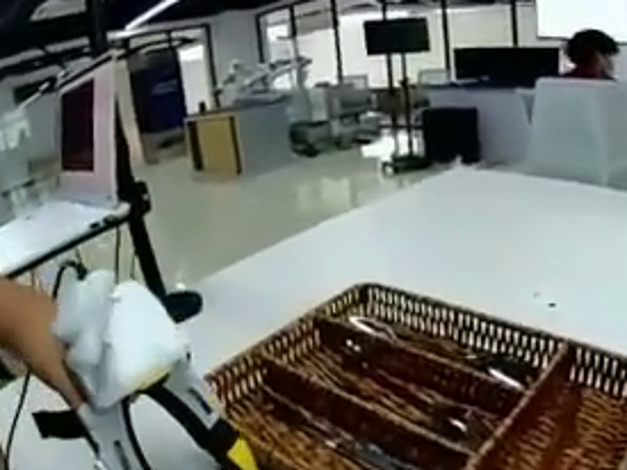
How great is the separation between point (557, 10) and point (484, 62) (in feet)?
7.60

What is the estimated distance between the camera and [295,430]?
1.355 ft

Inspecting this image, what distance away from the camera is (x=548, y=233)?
0.77 metres

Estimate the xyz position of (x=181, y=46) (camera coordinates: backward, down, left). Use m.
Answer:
(-6.329, -2.700, 1.895)

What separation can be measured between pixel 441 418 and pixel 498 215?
22.84 inches

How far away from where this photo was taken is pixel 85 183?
2.587 ft

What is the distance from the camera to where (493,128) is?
4.44 m

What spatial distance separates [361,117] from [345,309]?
537.3 cm

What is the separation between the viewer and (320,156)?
18.403ft

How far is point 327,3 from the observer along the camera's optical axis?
6174mm

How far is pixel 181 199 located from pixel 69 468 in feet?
15.29

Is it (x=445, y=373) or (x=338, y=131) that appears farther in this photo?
(x=338, y=131)

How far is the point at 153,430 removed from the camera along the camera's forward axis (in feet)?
1.47

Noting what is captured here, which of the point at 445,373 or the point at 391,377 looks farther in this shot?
the point at 391,377

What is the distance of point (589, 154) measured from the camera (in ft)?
3.44

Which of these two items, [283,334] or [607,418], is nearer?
[607,418]

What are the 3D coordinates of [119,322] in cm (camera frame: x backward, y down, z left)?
(-26.8, 4.8, 11.6)

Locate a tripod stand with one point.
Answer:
(126, 154)
